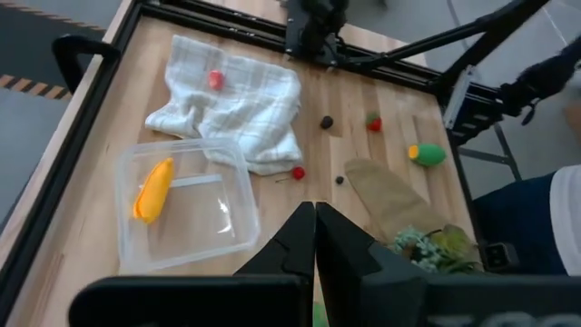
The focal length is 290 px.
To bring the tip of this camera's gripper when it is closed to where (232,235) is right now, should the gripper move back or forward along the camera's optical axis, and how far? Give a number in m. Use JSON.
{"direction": "forward", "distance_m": 0.340}

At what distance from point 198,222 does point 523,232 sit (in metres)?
0.596

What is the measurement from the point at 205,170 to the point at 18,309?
27.7 cm

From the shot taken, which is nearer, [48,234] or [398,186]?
[48,234]

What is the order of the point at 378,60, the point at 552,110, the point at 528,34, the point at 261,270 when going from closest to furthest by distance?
the point at 261,270
the point at 378,60
the point at 552,110
the point at 528,34

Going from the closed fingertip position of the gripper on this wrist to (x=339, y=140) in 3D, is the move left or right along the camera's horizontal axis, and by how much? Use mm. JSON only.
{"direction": "right", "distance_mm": 85}

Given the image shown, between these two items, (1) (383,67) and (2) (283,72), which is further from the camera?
(1) (383,67)

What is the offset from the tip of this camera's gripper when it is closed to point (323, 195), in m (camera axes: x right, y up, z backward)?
(0.046, -0.034, -0.422)

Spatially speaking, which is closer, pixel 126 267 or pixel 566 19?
pixel 126 267

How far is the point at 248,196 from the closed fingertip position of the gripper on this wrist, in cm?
38.7

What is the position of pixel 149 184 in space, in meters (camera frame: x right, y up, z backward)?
(-0.201, -0.026, -0.411)

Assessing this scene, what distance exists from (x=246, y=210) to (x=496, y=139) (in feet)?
8.725

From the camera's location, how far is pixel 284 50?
665mm

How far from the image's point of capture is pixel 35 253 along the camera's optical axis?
36.4cm

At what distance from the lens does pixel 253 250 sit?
0.450 meters

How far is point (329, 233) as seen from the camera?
0.081 m

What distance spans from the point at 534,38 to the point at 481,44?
4093 millimetres

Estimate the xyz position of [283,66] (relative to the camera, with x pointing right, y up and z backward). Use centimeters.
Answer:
(-2.0, 22.1, -65.5)

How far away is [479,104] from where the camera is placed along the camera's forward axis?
32.10 inches

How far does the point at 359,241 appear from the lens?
7.4 centimetres

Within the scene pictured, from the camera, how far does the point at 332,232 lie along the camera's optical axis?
80 millimetres

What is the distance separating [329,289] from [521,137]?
127.22 inches

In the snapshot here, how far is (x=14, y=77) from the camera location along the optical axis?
131.6 cm

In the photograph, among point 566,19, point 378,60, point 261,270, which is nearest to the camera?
point 261,270

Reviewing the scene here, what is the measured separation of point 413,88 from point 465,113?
20.5 cm

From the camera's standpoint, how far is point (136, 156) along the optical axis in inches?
18.04

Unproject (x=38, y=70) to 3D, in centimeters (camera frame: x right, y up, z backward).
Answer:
(-118.9, 44.8, -136.2)
